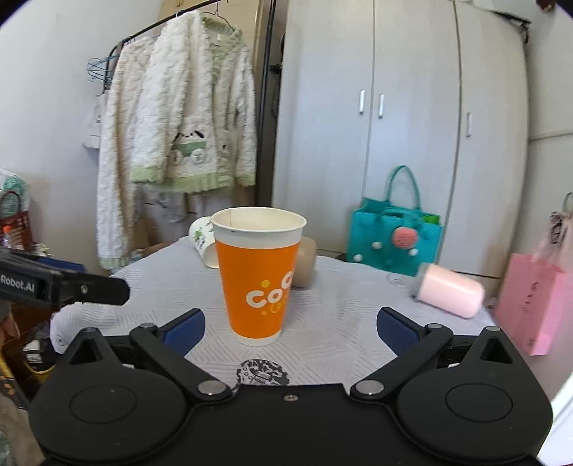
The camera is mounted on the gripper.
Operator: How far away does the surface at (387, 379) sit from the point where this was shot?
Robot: 5.7 centimeters.
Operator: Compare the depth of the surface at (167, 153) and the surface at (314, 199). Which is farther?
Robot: The surface at (314, 199).
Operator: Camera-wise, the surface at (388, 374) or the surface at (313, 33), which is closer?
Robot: The surface at (388, 374).
